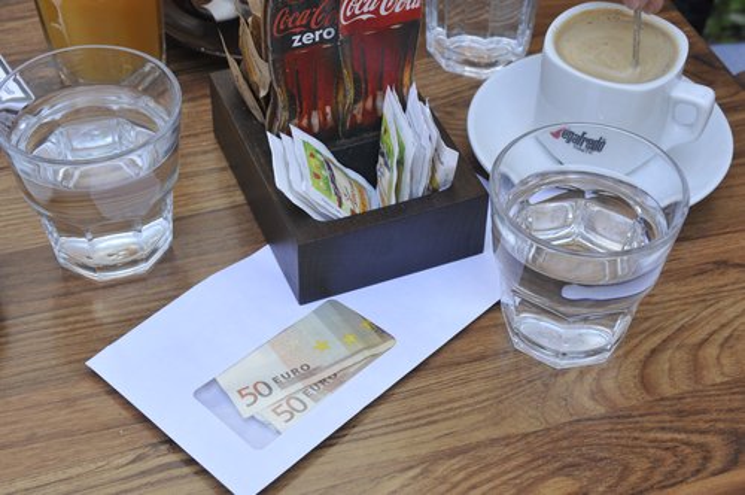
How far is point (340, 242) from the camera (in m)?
0.62
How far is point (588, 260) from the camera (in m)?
0.52
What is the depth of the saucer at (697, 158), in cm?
67.1
